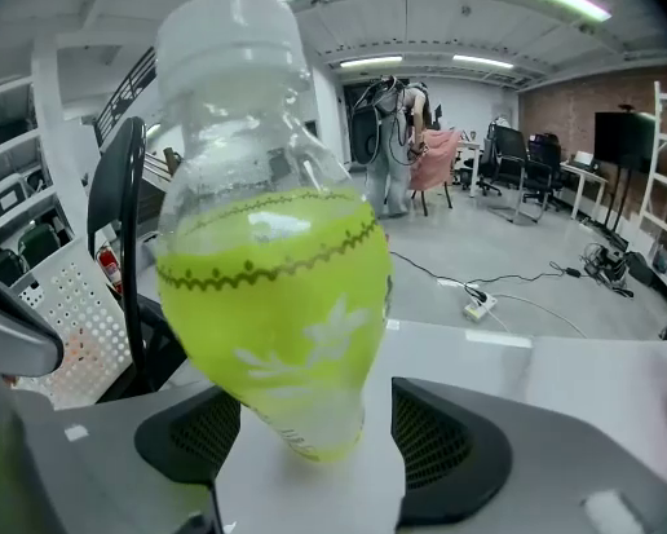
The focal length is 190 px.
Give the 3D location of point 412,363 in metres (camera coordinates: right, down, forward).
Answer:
(0.086, 0.101, 0.187)

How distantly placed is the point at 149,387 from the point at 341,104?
631.0 cm

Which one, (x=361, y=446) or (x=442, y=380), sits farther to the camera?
(x=442, y=380)

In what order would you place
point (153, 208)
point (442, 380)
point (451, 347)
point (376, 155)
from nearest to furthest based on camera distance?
point (442, 380) → point (451, 347) → point (376, 155) → point (153, 208)

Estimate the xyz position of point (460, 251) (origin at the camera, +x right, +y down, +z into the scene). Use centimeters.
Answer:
(86.8, -11.5, 123.1)

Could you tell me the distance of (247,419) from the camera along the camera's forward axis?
14.3cm

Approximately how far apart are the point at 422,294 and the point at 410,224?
96.2cm

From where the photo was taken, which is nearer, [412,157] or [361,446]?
[361,446]

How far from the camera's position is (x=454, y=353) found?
192 mm

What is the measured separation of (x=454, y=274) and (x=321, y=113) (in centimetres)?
386.1

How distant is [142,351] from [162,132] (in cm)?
662.8

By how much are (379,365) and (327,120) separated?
4643mm

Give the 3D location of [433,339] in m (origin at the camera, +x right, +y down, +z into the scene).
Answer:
(0.120, 0.083, 0.212)

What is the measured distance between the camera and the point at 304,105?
313.7cm

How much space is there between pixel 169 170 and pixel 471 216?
515.4 centimetres

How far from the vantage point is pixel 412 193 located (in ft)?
8.274

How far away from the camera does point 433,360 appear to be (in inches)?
7.41

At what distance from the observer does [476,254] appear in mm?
1190

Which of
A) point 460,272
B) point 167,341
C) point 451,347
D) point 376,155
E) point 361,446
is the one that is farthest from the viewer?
point 376,155

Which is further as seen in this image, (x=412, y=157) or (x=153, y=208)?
(x=153, y=208)

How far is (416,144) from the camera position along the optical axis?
1500mm

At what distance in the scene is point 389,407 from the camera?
151 mm

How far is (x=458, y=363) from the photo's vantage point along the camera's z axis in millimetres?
180
